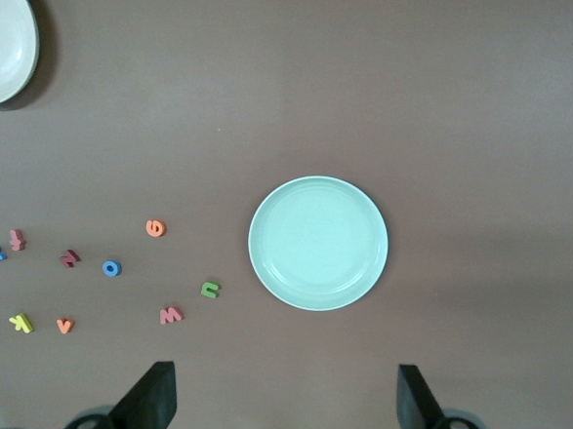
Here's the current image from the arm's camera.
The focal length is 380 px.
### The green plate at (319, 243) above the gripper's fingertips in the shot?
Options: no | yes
yes

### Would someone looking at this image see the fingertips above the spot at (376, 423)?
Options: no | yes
yes

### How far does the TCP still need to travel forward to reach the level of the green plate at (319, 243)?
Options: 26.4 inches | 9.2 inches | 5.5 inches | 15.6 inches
15.6 inches

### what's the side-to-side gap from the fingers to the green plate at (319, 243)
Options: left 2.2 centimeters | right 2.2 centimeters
right 2.2 centimeters

